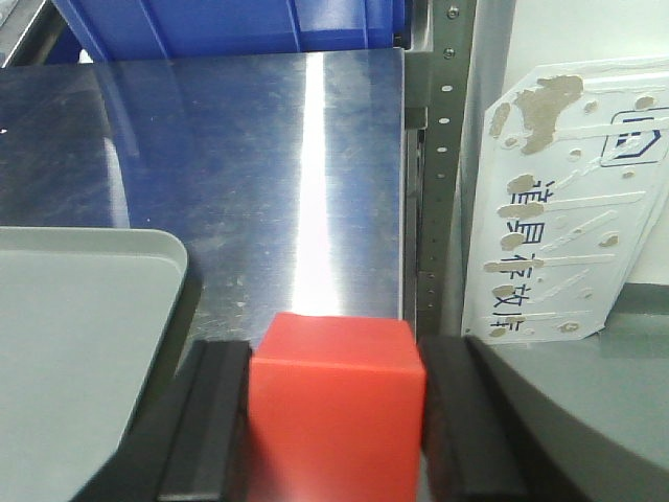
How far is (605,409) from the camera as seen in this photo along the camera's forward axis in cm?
103.1

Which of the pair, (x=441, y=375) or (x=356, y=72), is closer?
(x=441, y=375)

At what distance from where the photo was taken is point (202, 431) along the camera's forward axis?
0.083 meters

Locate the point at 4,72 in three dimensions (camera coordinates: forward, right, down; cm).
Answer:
(53.0, -33.6, -16.4)

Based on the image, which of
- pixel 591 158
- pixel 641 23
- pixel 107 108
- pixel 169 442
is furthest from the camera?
pixel 591 158

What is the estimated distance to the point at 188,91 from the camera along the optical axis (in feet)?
1.566

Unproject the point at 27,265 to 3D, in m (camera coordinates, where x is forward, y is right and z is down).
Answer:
(0.342, -0.202, 0.021)

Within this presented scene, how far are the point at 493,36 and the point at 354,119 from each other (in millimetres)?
455

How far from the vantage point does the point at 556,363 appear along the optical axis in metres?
1.106

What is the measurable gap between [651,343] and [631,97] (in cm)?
61.9

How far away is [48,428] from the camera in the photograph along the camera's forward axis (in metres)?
0.273

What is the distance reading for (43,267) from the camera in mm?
340

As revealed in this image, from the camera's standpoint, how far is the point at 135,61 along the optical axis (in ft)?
1.713

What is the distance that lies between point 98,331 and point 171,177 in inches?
5.42

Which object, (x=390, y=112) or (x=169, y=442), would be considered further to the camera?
(x=390, y=112)

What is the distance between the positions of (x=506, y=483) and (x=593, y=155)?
0.825 meters

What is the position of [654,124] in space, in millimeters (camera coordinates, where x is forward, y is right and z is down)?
(761, 464, -159)

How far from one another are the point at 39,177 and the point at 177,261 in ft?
0.558

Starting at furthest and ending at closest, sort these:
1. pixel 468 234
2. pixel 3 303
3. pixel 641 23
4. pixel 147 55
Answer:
pixel 468 234 > pixel 641 23 > pixel 147 55 > pixel 3 303

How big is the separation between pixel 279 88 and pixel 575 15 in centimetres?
44.3

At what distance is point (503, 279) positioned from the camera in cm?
99.8

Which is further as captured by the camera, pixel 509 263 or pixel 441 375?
pixel 509 263

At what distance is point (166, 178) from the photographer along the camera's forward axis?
1.309 feet
